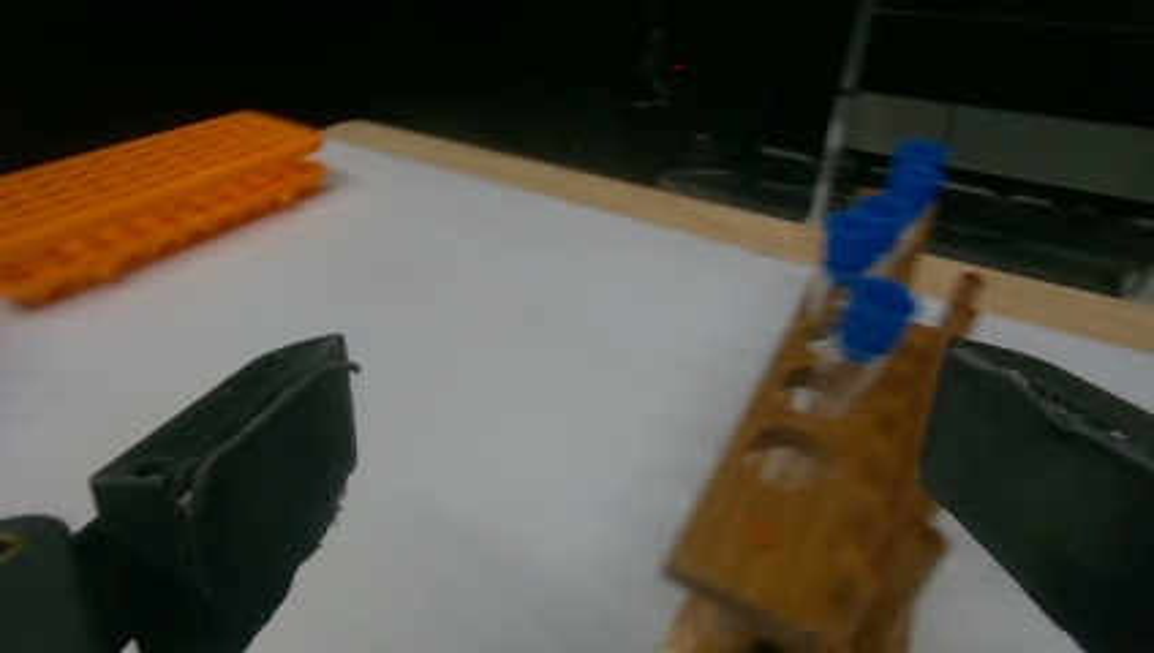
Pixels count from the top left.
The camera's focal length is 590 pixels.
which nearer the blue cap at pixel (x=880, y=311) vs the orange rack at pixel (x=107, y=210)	the blue cap
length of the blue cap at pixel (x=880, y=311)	2.2 cm
